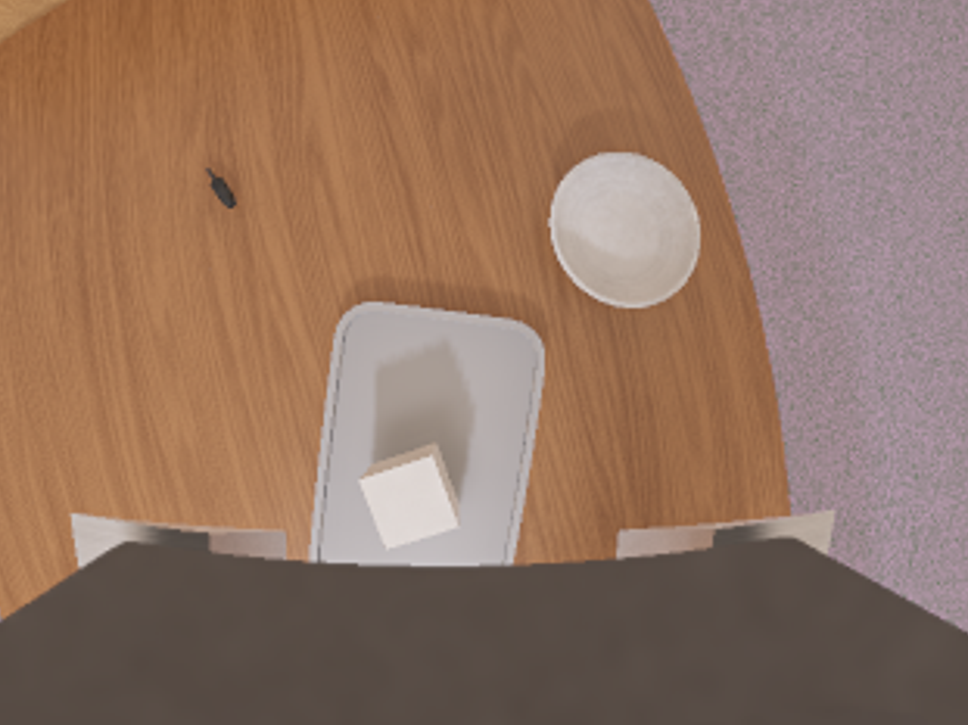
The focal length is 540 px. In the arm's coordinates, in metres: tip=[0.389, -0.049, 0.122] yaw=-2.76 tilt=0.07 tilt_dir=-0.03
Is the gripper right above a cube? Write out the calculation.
Cube: pixel (412, 496)
Going straight down, the gripper lands at: (460, 427)
Error right in the picture ≈ -0.026 m
Error up in the picture ≈ -0.034 m
Picture right, in the arm's axes = (cos(yaw), sin(yaw)) = (cos(-2.76), sin(-2.76)) = (-0.928, -0.372)
Picture up, in the arm's axes = (-sin(yaw), cos(yaw)) = (0.372, -0.928)
Move = error right × picture right + error up × picture up = -0.026 × (-0.928, -0.372) + (-0.034) × (0.372, -0.928) = (0.011, 0.041) m
Goal = tip + move = (0.389, -0.049) + (0.011, 0.041) = (0.400, -0.008) m
Distance to move = √(0.011² + 0.041²) = 0.042 m
Lined up (within 0.02 m)? 0.042 ≥ 0.02, so no
